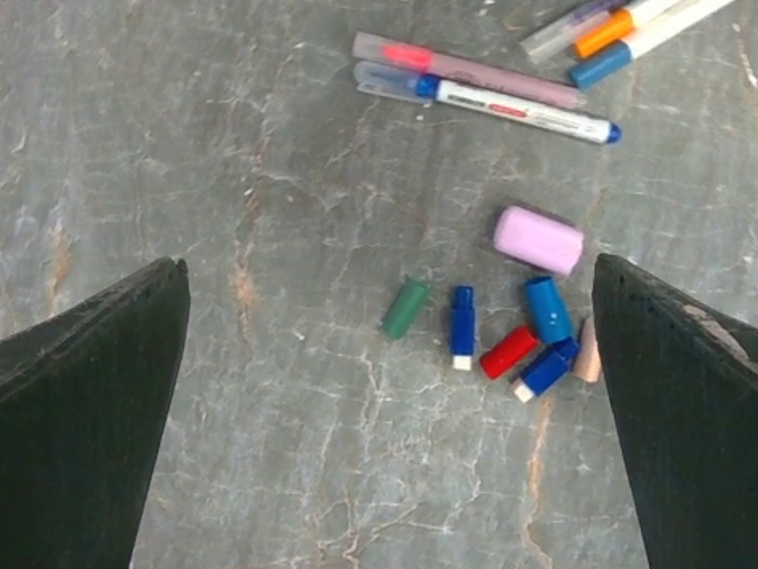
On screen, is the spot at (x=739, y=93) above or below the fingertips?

Above.

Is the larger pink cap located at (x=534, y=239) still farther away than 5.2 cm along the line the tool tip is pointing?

Yes.

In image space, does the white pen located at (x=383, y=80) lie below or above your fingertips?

Above.

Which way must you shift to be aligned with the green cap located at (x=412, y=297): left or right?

right

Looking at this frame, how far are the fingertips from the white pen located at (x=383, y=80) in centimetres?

21.2

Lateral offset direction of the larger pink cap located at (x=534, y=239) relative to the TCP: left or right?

right

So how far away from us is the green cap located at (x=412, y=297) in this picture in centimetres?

35.3

